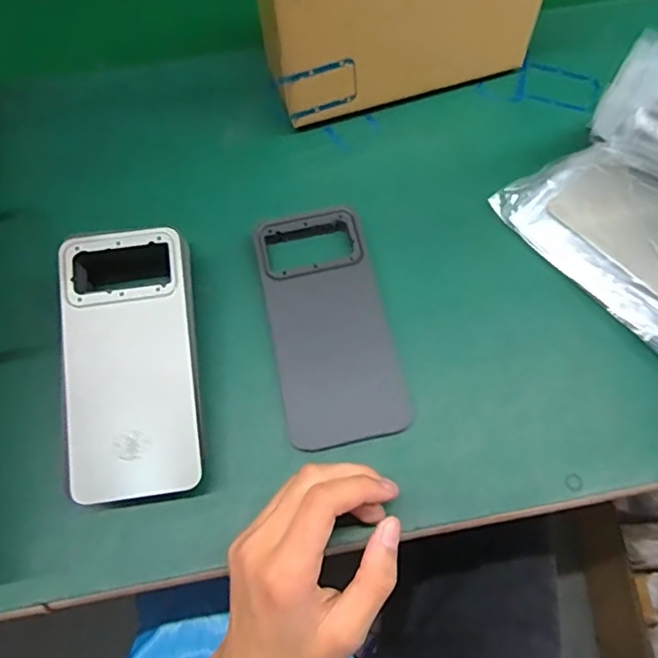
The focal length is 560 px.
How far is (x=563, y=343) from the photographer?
37.7 cm

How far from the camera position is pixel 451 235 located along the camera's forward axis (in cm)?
39.3

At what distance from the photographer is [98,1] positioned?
48.8cm

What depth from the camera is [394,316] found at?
0.374m

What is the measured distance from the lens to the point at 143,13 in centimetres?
47.9

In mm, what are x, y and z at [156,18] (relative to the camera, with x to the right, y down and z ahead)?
(-146, -263, 477)

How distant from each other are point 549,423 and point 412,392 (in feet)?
0.291

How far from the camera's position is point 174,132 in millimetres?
433

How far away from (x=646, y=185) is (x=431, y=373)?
20.8 centimetres

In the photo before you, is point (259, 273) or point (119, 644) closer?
point (259, 273)

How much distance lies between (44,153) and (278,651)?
37.9 cm

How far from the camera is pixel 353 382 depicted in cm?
36.1

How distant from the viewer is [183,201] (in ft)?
1.320

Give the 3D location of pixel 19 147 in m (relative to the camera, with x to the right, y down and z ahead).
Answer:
(-0.234, -0.137, 0.426)

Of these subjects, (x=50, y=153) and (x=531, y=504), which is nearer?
(x=531, y=504)

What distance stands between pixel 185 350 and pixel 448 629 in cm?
38.4

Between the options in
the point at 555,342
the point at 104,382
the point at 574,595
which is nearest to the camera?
the point at 104,382

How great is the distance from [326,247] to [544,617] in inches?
16.22

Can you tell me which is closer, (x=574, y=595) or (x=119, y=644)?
(x=119, y=644)

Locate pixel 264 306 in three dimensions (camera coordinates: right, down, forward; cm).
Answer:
(-4.3, -1.5, 37.3)

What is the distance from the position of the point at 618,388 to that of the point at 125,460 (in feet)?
1.018

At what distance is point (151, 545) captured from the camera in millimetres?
329

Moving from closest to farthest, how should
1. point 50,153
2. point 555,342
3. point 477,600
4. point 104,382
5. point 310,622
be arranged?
point 310,622 < point 104,382 < point 555,342 < point 50,153 < point 477,600
